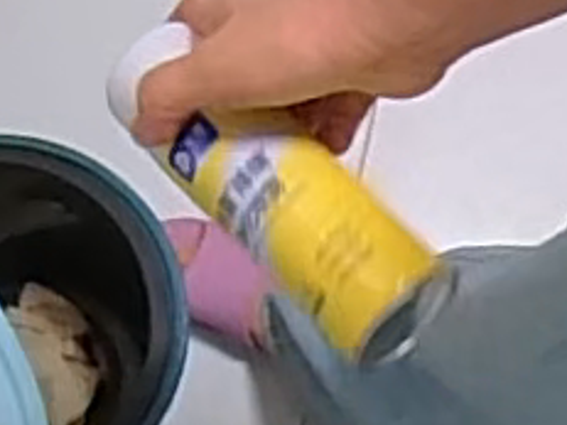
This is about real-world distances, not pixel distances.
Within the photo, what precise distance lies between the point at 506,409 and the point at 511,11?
31.8cm

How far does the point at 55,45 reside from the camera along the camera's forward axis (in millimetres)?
1419

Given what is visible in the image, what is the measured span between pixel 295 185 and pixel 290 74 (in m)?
0.046

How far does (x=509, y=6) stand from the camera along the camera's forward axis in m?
0.464

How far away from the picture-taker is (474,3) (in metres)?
0.462

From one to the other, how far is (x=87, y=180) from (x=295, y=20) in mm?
524

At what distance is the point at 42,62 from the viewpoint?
4.653 ft

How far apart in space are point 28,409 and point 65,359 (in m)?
0.374

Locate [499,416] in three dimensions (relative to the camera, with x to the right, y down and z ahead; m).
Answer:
(0.118, 0.111, 0.746)

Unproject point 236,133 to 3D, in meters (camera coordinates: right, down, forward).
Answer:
(-0.018, -0.030, 0.537)

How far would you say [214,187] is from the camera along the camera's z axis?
0.539m

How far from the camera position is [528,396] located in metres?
0.694

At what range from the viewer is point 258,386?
4.031 ft

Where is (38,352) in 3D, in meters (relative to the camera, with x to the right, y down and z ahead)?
(-0.201, 0.114, 1.116)

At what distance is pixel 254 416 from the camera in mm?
1218

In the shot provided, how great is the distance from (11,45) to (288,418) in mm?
485

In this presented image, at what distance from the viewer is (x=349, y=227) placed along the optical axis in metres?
0.514

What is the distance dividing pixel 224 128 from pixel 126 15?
93.1cm
